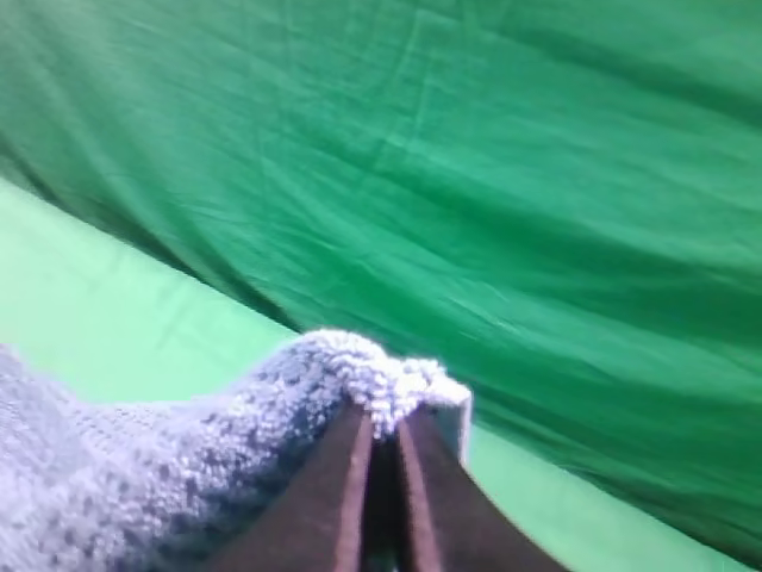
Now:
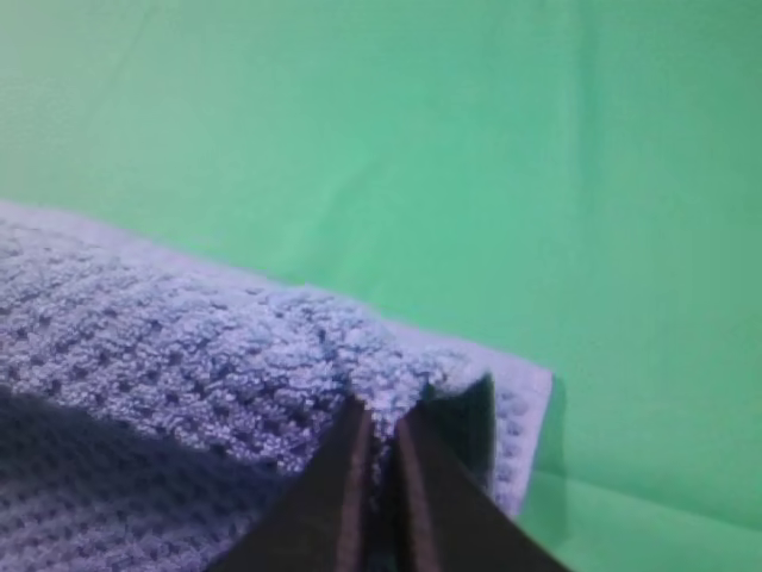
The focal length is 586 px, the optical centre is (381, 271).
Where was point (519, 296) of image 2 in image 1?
out of view
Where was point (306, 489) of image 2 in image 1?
on the gripper
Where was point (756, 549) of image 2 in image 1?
out of view
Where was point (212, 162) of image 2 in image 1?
out of view
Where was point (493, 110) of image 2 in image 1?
out of view
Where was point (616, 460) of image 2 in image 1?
out of view
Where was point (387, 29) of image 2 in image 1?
hidden
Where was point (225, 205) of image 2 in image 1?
out of view
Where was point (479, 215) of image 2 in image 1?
out of view
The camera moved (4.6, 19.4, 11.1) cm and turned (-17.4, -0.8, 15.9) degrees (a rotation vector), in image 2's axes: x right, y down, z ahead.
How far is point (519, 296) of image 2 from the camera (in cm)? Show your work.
In image 1: out of view, so can't triangulate
Estimated depth ≈ 26.4 cm
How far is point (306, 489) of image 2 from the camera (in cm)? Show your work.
In image 1: it moves with the camera, so can't triangulate
Estimated depth ≈ 8.2 cm
